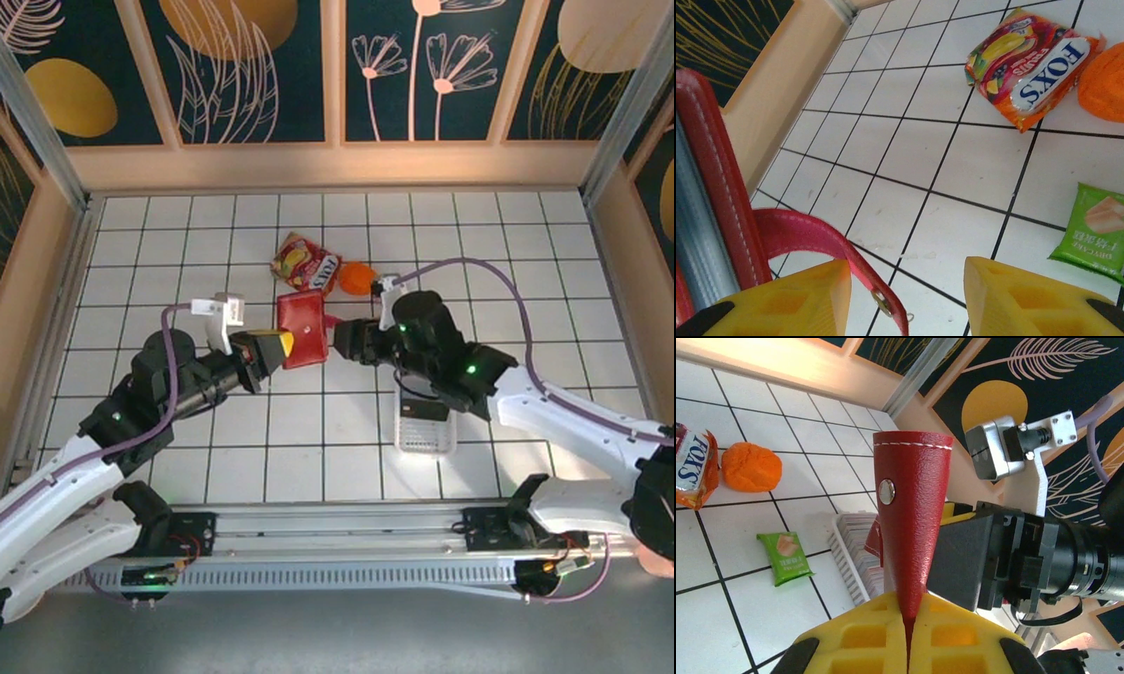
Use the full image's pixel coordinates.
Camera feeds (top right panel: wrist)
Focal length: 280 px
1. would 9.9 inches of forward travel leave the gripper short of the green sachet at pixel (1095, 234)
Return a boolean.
False
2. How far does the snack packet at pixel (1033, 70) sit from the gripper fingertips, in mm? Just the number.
280
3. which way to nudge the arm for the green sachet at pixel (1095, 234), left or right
right
